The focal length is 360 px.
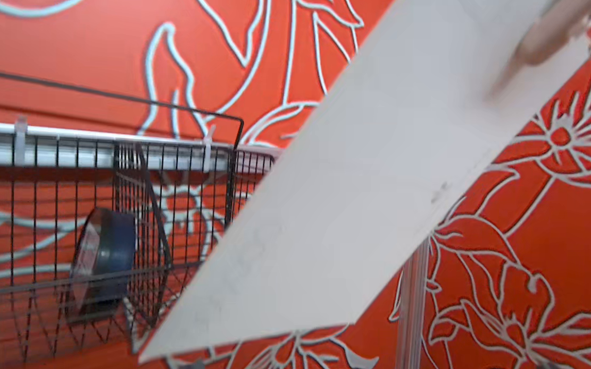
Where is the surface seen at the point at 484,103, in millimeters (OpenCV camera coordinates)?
(58, -23, 100)

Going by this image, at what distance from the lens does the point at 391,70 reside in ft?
0.252

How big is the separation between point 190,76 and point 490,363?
0.610 meters

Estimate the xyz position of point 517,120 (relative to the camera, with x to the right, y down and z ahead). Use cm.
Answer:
(8.1, -2.2, 11.7)

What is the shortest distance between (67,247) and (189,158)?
13.0 centimetres

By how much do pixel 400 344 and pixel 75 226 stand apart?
1.863ft

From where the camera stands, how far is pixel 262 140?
19.08 inches

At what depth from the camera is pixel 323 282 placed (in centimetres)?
13.6

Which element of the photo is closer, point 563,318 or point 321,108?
point 321,108

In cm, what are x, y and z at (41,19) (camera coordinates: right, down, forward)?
(-21.0, -13.3, 35.5)

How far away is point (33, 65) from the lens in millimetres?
355

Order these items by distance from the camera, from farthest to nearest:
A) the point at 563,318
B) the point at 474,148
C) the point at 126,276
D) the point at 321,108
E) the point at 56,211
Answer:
the point at 563,318 → the point at 56,211 → the point at 126,276 → the point at 474,148 → the point at 321,108

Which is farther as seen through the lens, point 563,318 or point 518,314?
point 518,314

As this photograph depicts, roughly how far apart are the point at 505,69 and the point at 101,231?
0.960 feet

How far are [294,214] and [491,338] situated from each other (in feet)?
2.008

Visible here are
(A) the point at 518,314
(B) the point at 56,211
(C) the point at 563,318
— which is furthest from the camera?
(A) the point at 518,314

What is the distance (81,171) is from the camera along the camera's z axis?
37.8 cm

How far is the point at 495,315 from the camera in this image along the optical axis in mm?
551

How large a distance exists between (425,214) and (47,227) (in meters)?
0.360

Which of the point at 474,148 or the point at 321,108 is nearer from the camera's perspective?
the point at 321,108

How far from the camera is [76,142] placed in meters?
0.352

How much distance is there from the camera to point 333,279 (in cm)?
13.8

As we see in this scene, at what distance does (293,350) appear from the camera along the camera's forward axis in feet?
1.795
